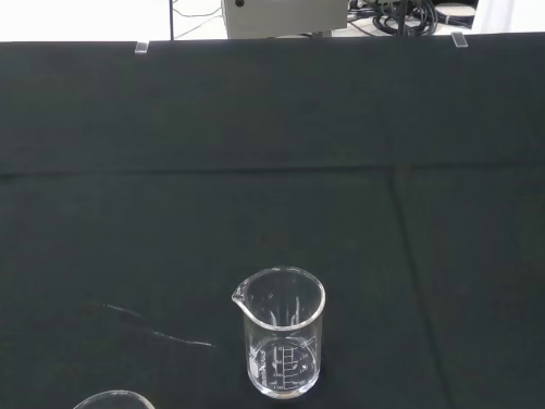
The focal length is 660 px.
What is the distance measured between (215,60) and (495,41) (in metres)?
0.439

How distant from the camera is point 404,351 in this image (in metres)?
0.601

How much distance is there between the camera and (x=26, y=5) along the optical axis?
2.596 metres

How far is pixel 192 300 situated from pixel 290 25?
1.620 metres

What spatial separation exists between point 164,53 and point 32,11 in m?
1.780

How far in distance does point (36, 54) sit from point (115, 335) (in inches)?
22.60

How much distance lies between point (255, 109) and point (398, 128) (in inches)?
7.70

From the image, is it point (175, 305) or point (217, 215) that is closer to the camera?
point (175, 305)

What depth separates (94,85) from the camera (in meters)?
0.958

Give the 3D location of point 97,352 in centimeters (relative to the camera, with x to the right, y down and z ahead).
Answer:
(-15.7, 13.4, 60.9)

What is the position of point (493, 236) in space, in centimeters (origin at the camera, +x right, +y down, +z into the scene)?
(23.7, 3.5, 71.0)

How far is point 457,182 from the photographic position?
0.780 metres

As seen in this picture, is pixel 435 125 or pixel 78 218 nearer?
pixel 78 218

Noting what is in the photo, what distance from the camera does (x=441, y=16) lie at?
2449 millimetres

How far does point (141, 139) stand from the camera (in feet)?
2.805

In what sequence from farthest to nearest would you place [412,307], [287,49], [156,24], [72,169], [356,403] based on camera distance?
[156,24] → [287,49] → [72,169] → [412,307] → [356,403]

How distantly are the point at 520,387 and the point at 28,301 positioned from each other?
1.511ft

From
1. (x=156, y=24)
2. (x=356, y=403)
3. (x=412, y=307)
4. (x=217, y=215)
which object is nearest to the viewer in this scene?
(x=356, y=403)

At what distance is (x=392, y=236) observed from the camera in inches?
28.08

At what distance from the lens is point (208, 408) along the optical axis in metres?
0.563

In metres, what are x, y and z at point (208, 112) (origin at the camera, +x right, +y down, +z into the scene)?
(-0.087, -0.125, 0.902)

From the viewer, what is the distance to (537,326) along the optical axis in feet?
2.031

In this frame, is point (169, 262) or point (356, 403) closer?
point (356, 403)
